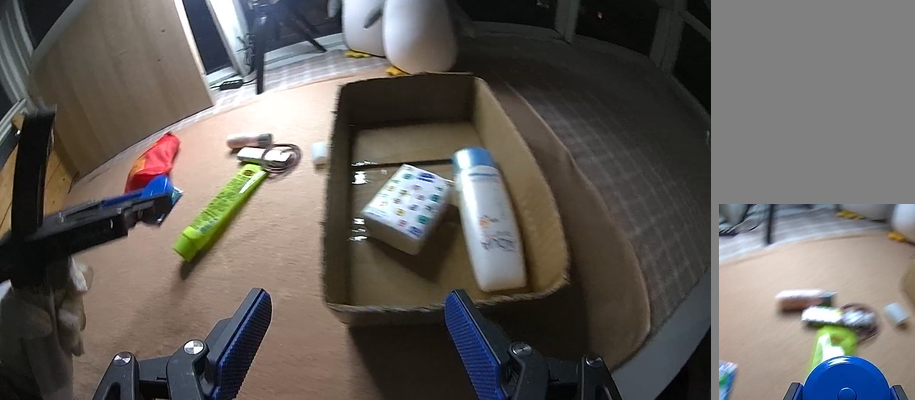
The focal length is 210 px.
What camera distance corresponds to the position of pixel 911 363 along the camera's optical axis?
0.223 m

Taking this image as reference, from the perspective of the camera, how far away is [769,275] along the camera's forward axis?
0.319 metres

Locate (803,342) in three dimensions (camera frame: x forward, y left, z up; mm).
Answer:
(242, 16, -46)

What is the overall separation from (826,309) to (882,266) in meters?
0.139

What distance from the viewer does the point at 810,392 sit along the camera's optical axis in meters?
0.098

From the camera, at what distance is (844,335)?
240 mm

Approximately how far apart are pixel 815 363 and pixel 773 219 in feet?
0.931

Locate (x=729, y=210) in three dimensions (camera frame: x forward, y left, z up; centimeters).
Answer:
(41.6, 19.9, 20.6)

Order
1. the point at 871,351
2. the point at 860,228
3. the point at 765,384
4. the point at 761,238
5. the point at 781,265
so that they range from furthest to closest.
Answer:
the point at 860,228 > the point at 761,238 > the point at 781,265 > the point at 871,351 > the point at 765,384

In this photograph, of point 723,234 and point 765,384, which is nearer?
point 765,384

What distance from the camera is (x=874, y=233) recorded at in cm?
42.5

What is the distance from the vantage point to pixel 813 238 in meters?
0.400

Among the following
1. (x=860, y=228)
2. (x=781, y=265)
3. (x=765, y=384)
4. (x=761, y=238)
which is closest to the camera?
(x=765, y=384)

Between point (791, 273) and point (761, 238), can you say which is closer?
point (791, 273)

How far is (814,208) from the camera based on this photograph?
1.664 feet

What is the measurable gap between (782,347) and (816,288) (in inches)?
4.07

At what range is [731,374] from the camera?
20.9 cm

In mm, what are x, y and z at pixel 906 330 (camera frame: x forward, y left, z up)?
(255, -115, -35)

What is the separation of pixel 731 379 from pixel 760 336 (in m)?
0.063

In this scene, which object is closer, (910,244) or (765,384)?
(765,384)

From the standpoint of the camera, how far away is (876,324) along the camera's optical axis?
259 millimetres

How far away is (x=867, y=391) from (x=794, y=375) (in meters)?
0.134

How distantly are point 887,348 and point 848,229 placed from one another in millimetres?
290
